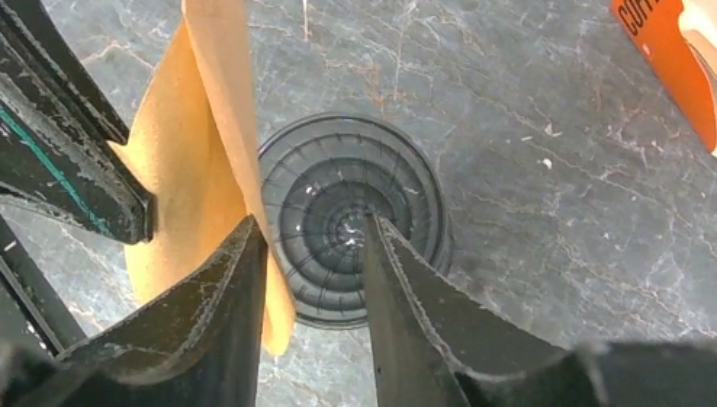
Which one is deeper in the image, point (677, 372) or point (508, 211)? point (508, 211)
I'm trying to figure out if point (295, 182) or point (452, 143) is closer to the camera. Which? point (295, 182)
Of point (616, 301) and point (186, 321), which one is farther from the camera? point (616, 301)
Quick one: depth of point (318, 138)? approximately 32.2 centimetres
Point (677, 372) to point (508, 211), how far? approximately 43.9 centimetres
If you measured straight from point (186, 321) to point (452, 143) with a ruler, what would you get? approximately 40.6 centimetres
